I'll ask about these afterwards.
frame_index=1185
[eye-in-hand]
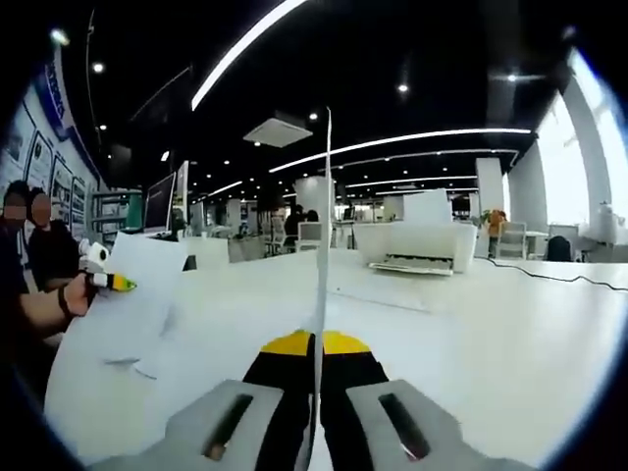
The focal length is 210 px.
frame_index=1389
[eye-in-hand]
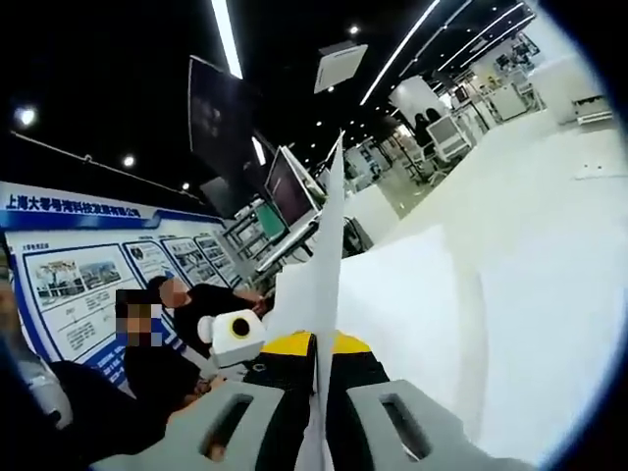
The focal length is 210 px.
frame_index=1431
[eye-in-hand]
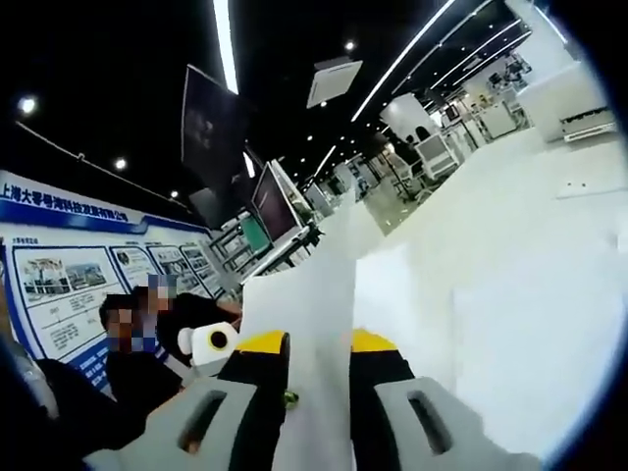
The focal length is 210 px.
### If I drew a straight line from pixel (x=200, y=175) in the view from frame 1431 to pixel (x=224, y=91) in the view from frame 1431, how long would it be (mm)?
~559 millimeters

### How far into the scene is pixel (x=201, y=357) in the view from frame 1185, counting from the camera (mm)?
~199 millimeters

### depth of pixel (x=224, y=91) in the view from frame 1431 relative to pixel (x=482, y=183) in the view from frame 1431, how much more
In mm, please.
~75 millimeters

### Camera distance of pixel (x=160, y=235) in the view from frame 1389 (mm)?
~2232 millimeters

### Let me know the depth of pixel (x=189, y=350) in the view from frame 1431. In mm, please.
~194 millimeters

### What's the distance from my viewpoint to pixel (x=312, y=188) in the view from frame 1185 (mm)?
~5408 millimeters

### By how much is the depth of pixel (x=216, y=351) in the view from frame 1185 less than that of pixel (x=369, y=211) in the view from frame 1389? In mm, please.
1704 millimeters

